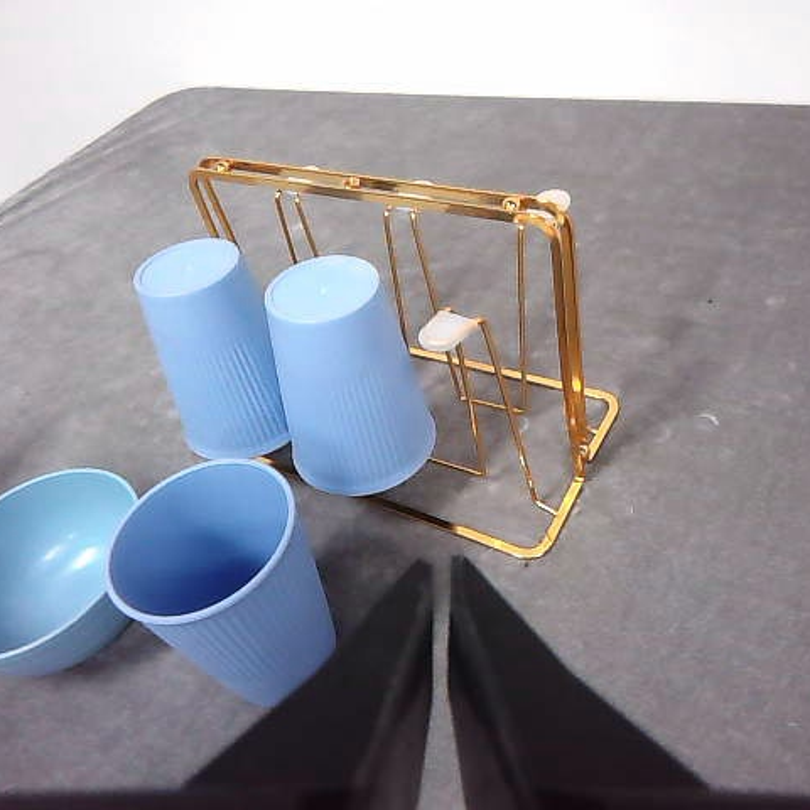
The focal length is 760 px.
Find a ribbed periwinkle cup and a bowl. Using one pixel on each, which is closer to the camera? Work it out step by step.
Ribbed periwinkle cup: pixel (361, 426), depth ≈ 38.1 cm
Bowl: pixel (12, 599), depth ≈ 43.2 cm
Depths: 38.1 < 43.2
Closer: ribbed periwinkle cup
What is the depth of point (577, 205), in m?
0.63
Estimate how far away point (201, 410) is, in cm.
42.1
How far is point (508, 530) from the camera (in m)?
0.42
